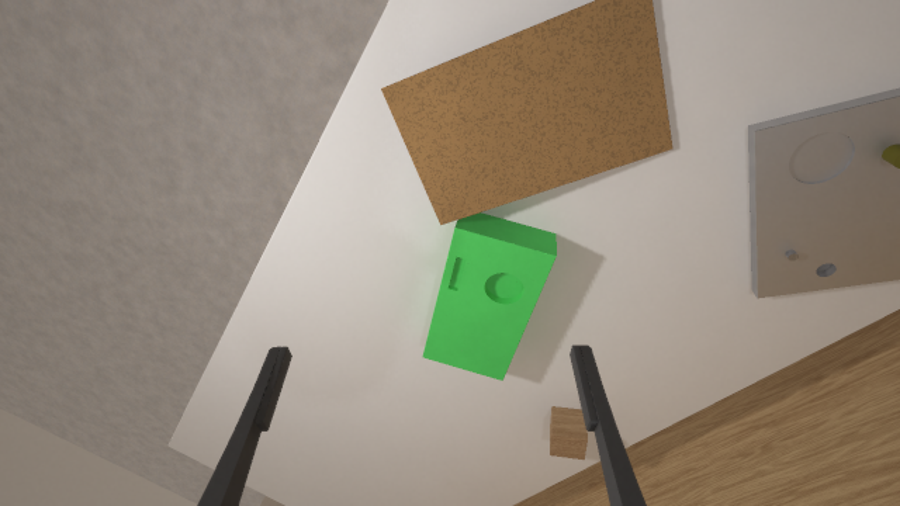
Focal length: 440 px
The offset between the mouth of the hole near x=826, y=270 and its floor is 0.9 centimetres.
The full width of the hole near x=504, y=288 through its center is 4.0 centimetres.
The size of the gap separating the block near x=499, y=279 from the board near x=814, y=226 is 17.1 centimetres.
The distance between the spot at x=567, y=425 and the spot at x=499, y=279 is 24.7 centimetres.
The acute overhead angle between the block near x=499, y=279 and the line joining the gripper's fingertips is 77°.
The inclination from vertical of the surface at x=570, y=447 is 90°.
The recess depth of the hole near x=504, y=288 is 1.0 centimetres.
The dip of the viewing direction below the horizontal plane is 55°.
